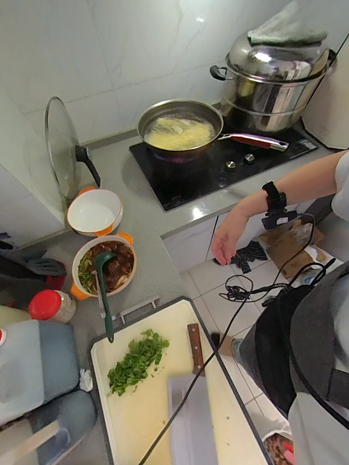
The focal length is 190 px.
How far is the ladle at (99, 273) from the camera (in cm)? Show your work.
Edge pixels: (110, 252), (109, 342)
Real size ~ 26.2 cm
Size in pixels = sqrt((110 - 109)**2 + (342 - 252)**2) = 90 px
Depth = focal length * real size / size in pixels = 190 * 26.2 / 90 = 55.3 cm
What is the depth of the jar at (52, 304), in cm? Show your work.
Edge pixels: (29, 304), (76, 309)
Real size ~ 12.9 cm
Size in pixels = sqrt((76 - 29)**2 + (309 - 304)**2) = 47 px
Depth = focal length * real size / size in pixels = 190 * 12.9 / 47 = 52.1 cm
